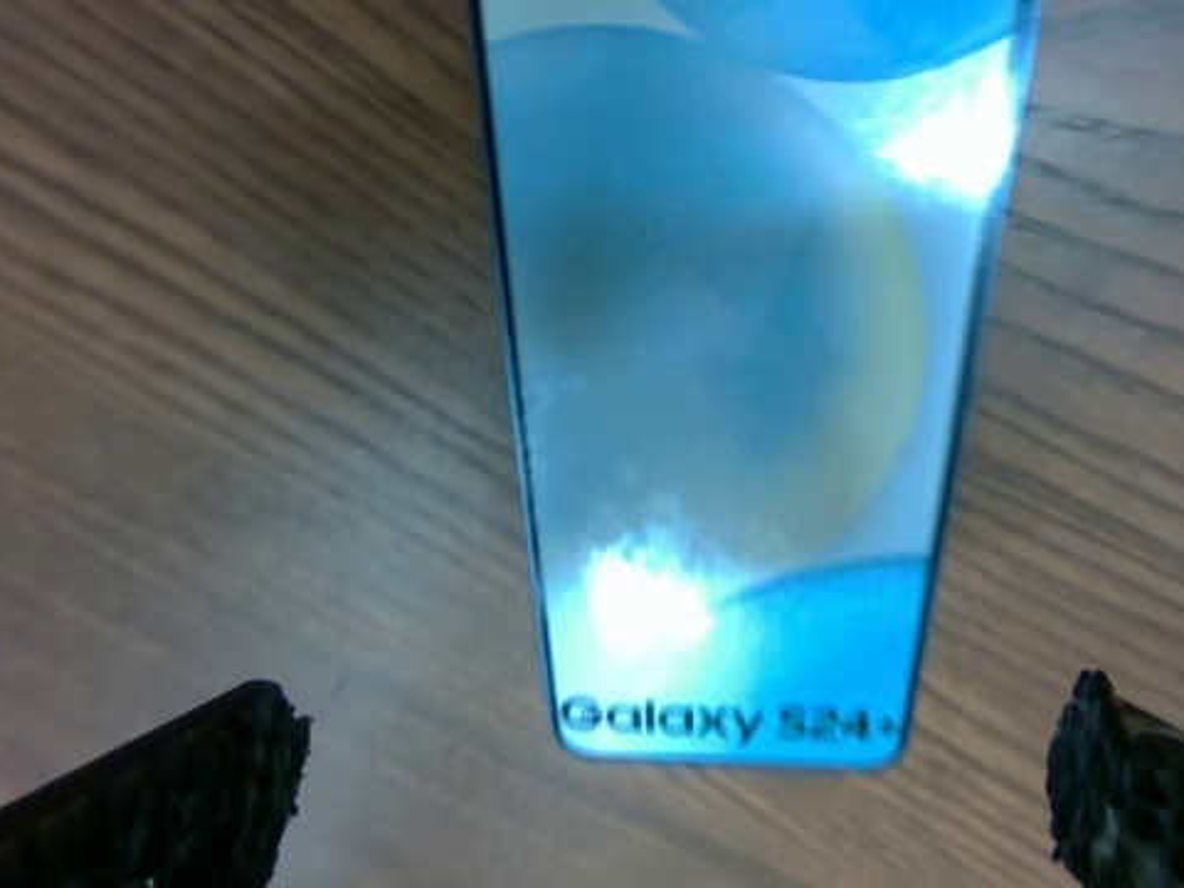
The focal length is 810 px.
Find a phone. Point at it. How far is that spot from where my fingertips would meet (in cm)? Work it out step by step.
Where the fingertips would meet: pixel (680, 729), depth ≈ 9.5 cm
Phone: pixel (753, 146), depth ≈ 11.6 cm
Ahead = object depth - fingertip depth = 11.6 - 9.5 = 2.1 cm
Right of the fingertips ≈ 1.0 cm
Down from the fingertips ≈ -7.7 cm
Distance = √(ahead² + right² + down²) = √(2.1² + 1.0² + (-7.7)²) = 8.0 cm
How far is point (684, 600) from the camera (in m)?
0.155
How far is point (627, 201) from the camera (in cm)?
12.1
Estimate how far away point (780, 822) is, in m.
0.196
